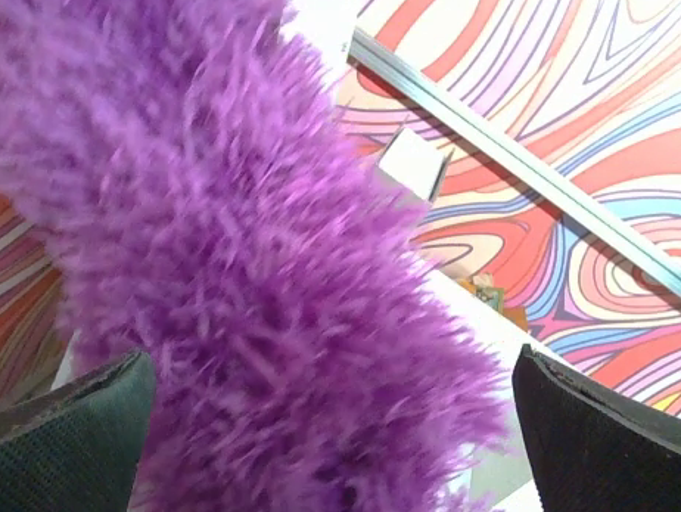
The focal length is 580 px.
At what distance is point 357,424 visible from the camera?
0.172 metres

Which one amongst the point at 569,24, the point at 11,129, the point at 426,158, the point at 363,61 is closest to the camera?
the point at 11,129

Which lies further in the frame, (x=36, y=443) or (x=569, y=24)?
(x=569, y=24)

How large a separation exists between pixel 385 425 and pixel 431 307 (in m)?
0.040

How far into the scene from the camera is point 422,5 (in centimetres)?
70.7

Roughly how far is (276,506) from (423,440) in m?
0.051

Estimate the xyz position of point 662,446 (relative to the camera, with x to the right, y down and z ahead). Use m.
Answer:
(0.047, 0.028, 0.082)

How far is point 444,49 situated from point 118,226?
625mm

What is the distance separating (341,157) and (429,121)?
1.915 feet

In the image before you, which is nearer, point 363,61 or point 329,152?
point 329,152

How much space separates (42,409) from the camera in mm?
99

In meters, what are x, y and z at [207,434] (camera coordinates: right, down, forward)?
(-0.038, 0.051, 0.163)

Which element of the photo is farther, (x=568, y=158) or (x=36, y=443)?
(x=568, y=158)

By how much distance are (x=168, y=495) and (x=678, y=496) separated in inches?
5.53

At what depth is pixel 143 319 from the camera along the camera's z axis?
0.563 ft

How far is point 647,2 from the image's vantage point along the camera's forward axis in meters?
0.651

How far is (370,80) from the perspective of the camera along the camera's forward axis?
0.761 metres

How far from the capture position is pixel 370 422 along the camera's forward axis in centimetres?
17.4

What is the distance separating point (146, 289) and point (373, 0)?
0.639 meters

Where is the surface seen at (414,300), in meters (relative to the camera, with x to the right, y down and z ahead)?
(0.024, 0.014, 0.186)

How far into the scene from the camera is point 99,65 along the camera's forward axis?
0.633ft

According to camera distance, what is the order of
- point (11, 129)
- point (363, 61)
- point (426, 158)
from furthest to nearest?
point (363, 61) > point (426, 158) > point (11, 129)

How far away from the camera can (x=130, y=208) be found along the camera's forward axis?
0.586 feet
